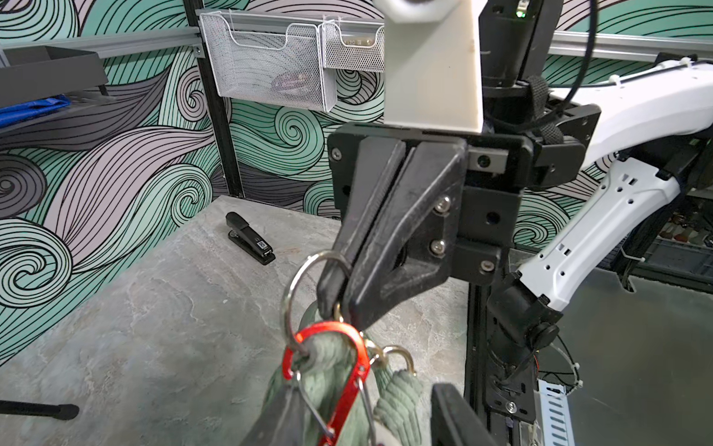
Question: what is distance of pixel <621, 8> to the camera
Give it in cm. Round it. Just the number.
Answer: 48

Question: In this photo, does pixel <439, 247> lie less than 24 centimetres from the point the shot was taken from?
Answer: Yes

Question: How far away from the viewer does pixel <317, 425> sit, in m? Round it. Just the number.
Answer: 0.09

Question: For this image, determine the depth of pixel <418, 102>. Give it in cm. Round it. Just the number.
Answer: 15

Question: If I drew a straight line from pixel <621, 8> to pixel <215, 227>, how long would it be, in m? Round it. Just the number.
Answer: 0.90

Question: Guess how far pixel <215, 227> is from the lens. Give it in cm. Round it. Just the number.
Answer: 78

